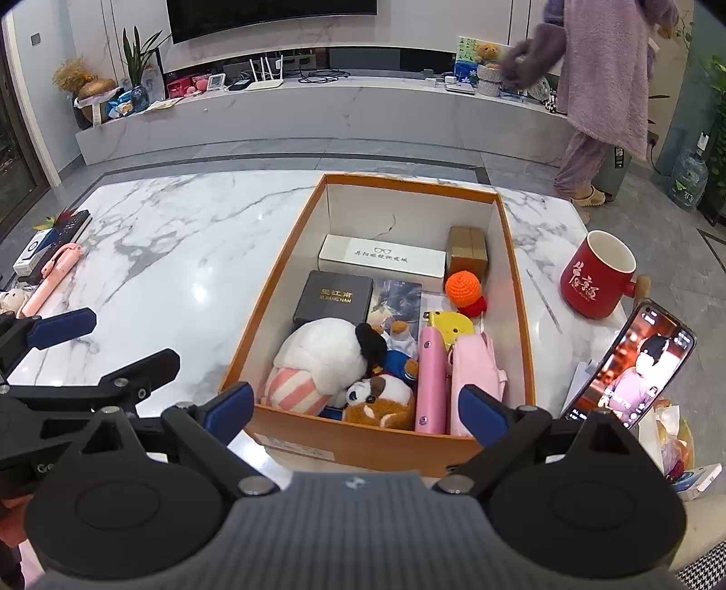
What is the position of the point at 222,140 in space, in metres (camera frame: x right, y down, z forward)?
(-0.769, -0.944, 1.683)

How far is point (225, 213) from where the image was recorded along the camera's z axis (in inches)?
21.01

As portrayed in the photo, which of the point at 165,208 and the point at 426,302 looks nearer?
the point at 426,302

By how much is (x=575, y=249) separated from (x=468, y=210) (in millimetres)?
239

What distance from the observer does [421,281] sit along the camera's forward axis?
39.3 centimetres

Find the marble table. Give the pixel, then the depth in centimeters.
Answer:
(191, 245), 48.3 centimeters

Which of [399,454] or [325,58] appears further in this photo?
[325,58]

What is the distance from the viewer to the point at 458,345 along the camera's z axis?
0.27 meters

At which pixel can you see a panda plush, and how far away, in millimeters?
[327, 352], 275 millimeters

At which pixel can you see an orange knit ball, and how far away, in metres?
(463, 288), 0.354 metres

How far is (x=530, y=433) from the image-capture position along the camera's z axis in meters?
0.07

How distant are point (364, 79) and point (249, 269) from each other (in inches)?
60.25

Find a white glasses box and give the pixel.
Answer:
[381, 259]

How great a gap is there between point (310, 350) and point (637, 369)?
28.4cm

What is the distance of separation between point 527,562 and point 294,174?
0.65m

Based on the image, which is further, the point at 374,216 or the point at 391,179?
the point at 374,216

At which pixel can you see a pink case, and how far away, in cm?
(431, 377), 25.6 cm

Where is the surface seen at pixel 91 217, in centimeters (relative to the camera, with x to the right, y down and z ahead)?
(-59.3, -19.7, 57.4)

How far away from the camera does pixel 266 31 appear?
136.3 centimetres

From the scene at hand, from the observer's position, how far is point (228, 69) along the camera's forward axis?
5.052ft

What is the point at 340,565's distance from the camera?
37 millimetres

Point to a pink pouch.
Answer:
[474, 372]

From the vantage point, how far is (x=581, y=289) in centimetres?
35.9
